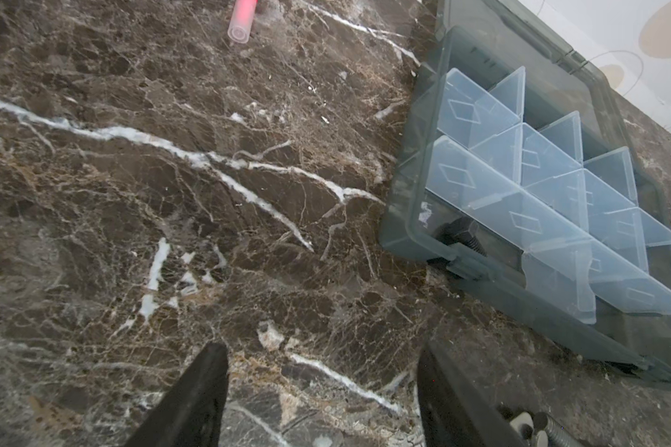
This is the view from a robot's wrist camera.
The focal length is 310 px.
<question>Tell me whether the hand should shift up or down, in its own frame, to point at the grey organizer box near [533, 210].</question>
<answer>down</answer>
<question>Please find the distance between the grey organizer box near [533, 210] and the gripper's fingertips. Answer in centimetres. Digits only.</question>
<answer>22.2</answer>
